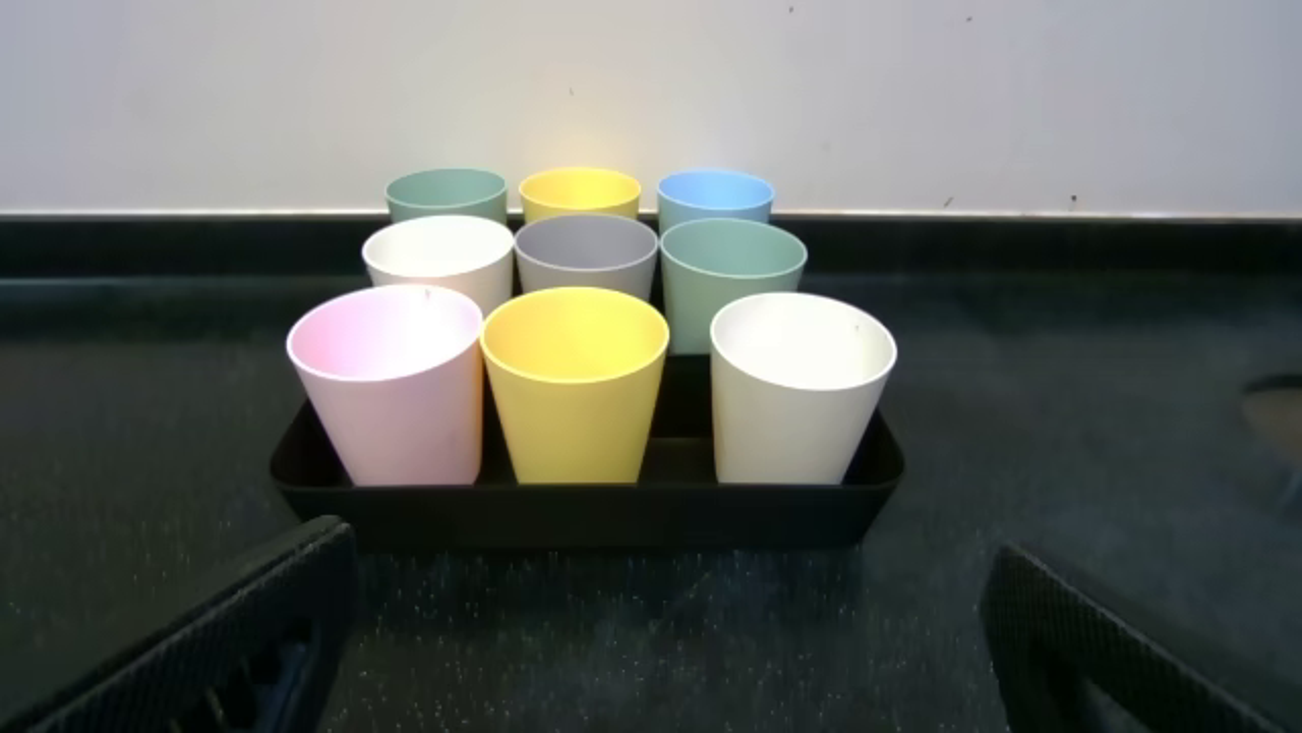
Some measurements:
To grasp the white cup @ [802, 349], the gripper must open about 6.6 centimeters.
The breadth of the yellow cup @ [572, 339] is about 6.5 centimeters.
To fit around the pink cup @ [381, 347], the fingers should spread 6.5 centimeters.
